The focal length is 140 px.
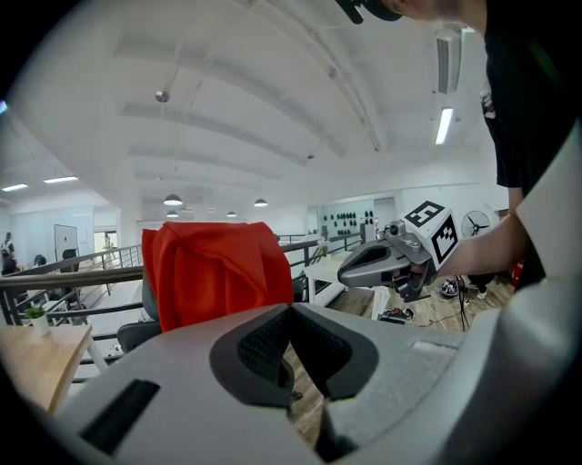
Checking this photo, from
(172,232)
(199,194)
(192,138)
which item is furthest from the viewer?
(199,194)

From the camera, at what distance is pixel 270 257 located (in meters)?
0.220

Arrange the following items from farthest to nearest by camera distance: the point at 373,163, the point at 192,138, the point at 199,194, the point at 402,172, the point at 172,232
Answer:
the point at 199,194 → the point at 373,163 → the point at 402,172 → the point at 192,138 → the point at 172,232

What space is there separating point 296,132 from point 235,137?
1556mm

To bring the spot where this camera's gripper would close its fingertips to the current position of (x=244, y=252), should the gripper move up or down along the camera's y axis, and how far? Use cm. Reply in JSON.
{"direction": "up", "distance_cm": 2.7}

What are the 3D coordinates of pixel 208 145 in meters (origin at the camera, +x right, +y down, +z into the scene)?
(-2.253, -2.421, 3.084)

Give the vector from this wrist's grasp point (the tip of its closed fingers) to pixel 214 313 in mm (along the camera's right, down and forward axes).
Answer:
(-106, 50, 39)

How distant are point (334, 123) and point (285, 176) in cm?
298.6

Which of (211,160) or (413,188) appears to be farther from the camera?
(211,160)

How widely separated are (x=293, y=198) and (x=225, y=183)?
2735 millimetres

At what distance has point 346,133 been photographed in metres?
2.993

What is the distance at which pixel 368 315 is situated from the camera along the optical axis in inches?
61.27

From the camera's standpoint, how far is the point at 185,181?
4013mm

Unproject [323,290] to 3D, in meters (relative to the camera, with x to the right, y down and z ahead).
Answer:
(0.571, 1.001, 2.305)

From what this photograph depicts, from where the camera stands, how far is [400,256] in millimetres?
170

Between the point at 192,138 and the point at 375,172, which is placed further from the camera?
the point at 375,172

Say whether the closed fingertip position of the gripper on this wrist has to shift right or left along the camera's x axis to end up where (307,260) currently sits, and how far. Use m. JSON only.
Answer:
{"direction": "right", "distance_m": 0.211}

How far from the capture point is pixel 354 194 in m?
4.090

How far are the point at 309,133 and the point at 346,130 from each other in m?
0.957

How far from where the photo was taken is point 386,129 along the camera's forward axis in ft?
8.076

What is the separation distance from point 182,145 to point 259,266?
453.3cm

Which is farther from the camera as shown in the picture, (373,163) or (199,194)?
(199,194)

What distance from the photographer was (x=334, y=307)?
6.290 feet

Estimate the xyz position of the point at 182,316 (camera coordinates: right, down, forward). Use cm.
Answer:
(-14.3, 11.0, 13.8)

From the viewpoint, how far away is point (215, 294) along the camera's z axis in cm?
15.5

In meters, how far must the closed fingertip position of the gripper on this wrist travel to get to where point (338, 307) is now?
2.203

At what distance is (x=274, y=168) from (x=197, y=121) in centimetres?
298.0
